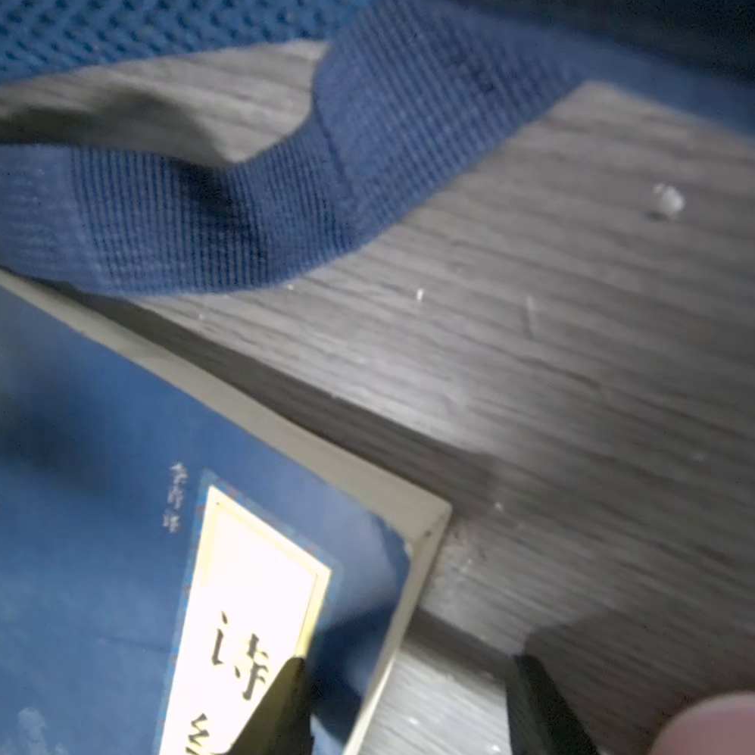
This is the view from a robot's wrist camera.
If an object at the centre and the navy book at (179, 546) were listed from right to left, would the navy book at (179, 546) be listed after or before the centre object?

after

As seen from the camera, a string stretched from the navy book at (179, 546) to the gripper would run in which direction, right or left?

right

